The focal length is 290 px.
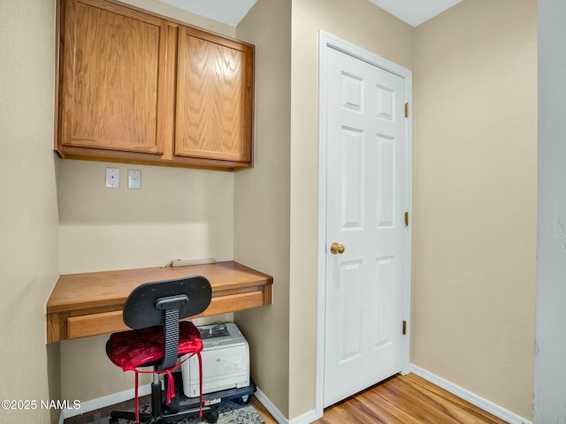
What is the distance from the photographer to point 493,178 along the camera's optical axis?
5.74 ft

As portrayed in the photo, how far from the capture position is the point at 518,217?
5.39 feet

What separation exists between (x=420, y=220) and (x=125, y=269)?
2.09m

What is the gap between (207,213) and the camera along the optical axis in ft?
7.13

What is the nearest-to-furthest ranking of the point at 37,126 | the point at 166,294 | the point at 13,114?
the point at 13,114 < the point at 37,126 < the point at 166,294

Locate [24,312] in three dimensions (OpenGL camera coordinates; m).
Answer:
(-0.78, -0.30, -0.88)

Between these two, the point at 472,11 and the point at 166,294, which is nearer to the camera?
the point at 166,294

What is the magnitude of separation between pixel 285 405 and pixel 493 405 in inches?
49.1

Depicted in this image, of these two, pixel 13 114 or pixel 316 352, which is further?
pixel 316 352

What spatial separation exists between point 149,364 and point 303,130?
1430 mm

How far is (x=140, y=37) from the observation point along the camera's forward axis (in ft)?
5.35

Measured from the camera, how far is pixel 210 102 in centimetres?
183

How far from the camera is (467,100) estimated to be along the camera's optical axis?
6.16ft

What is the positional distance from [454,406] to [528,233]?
115cm

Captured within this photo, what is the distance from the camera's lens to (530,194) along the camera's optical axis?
5.24 ft

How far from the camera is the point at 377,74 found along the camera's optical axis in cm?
197

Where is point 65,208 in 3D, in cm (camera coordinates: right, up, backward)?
(-128, 2, -171)

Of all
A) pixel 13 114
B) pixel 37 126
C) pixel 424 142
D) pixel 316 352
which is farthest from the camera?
pixel 424 142

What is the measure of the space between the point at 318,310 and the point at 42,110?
5.30 feet

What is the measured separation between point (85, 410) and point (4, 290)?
5.05ft

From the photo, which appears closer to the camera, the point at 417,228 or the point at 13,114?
the point at 13,114

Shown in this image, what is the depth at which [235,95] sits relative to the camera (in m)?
1.92

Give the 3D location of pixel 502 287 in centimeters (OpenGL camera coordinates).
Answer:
(129, -44, -171)
